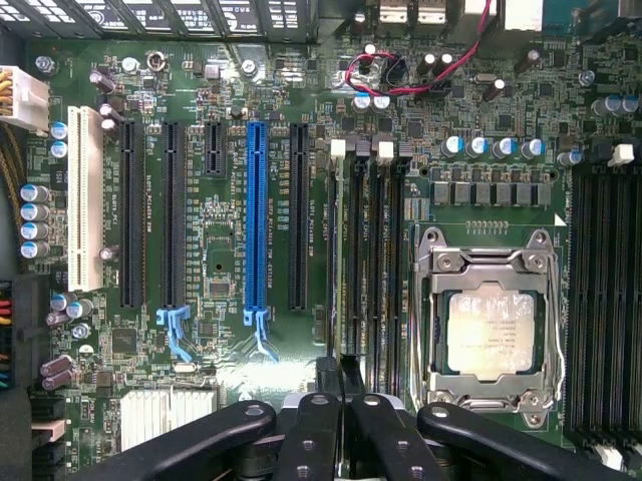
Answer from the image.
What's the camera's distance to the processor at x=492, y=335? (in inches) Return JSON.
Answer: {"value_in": 7.7}
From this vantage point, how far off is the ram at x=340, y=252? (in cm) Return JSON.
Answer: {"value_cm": 19.6}
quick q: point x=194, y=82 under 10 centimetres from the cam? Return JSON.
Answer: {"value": false}
